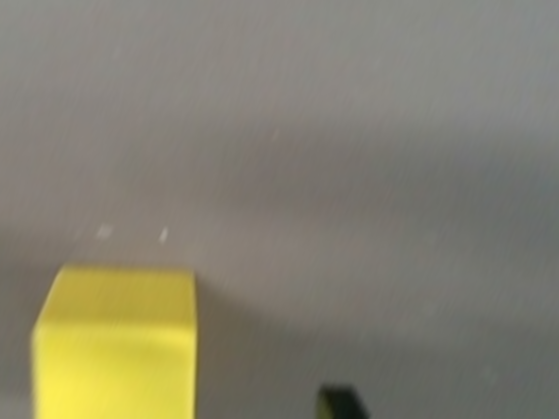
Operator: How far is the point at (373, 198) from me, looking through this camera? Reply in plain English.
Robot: Seen from the camera, the point at (373, 198) lies at a depth of 26.9 centimeters.
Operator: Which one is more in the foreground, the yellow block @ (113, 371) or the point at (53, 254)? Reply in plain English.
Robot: Out of the yellow block @ (113, 371) and the point at (53, 254), closest to the camera is the yellow block @ (113, 371).
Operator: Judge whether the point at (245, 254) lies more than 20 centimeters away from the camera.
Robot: yes
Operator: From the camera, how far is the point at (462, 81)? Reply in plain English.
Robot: From where the picture was taken, the point at (462, 81) is about 26.0 centimeters away.
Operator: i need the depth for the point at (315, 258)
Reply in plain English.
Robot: The camera depth at the point at (315, 258) is 27.4 centimeters.
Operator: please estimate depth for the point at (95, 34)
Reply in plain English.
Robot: The point at (95, 34) is at a depth of 24.1 centimeters.
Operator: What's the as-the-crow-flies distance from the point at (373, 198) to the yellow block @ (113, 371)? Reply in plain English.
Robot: The real-world distance between the point at (373, 198) and the yellow block @ (113, 371) is approximately 10.9 centimeters.
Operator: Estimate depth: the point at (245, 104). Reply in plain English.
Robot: Measured from the camera, the point at (245, 104) is 25.4 centimeters away.
